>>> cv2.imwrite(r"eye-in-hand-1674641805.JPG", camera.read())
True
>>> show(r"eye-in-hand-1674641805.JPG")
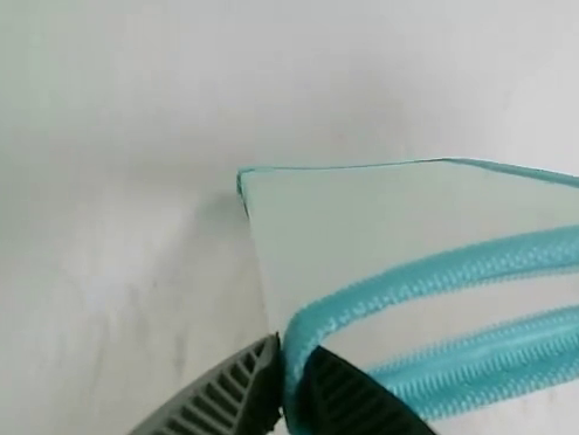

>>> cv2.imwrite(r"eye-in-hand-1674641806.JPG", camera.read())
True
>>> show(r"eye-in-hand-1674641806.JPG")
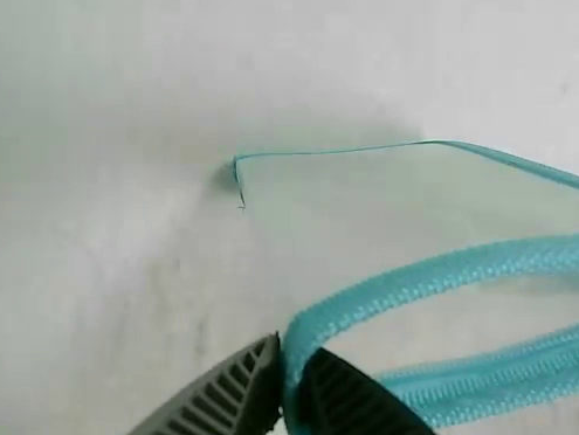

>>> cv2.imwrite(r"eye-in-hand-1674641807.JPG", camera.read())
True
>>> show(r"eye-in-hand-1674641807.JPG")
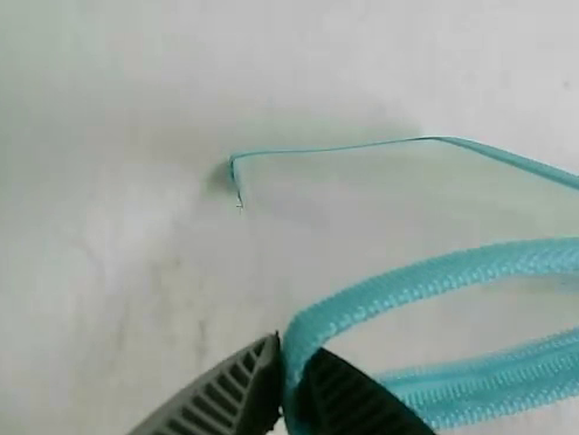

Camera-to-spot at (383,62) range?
33.7 centimeters
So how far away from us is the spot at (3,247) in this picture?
30.0 centimeters
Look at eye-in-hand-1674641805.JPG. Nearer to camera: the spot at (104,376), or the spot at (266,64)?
the spot at (104,376)
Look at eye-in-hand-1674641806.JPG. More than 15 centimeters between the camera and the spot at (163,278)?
yes
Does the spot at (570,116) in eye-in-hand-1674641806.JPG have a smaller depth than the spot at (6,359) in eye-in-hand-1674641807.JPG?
no
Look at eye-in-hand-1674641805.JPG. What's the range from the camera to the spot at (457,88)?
37.5 centimeters
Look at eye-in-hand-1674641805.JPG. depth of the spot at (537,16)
39.7 centimeters
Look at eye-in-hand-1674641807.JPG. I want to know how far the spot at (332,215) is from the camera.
31.6 centimeters
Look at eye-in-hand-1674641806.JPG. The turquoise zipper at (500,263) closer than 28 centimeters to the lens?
yes
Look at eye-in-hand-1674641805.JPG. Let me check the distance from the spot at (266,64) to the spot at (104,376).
22.3 centimeters
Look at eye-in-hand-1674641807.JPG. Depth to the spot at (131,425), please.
28.7 centimeters
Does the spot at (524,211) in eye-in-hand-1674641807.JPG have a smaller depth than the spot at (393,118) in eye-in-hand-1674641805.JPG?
yes
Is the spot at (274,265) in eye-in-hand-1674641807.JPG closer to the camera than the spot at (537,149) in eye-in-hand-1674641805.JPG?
yes
